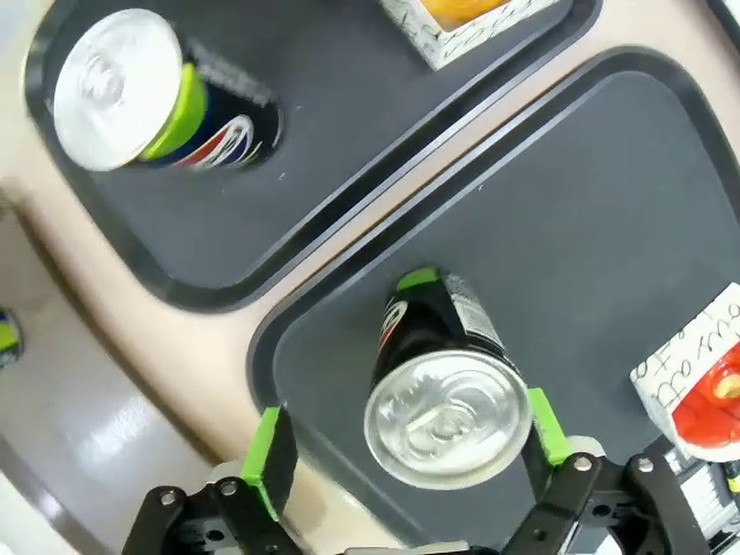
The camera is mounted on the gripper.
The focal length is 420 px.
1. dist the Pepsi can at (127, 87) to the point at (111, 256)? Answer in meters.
Roughly 0.174m.
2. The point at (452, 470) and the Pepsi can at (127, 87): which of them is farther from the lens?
My answer is the point at (452, 470).
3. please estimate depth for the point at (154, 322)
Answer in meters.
Close to 0.247m.
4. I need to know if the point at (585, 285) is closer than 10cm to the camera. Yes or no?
No
